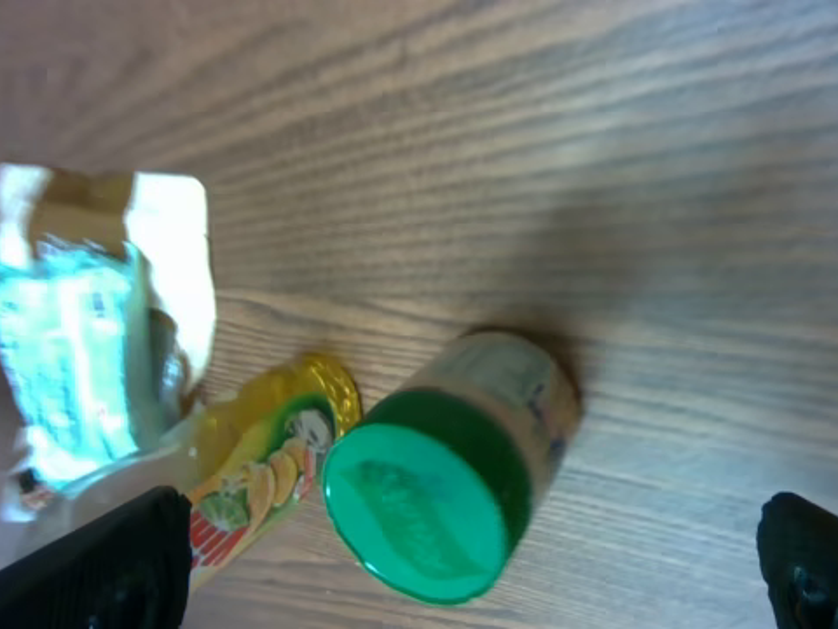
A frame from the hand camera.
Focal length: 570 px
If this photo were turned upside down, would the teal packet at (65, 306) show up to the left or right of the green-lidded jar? right
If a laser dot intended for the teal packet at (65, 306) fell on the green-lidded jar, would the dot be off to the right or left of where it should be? right
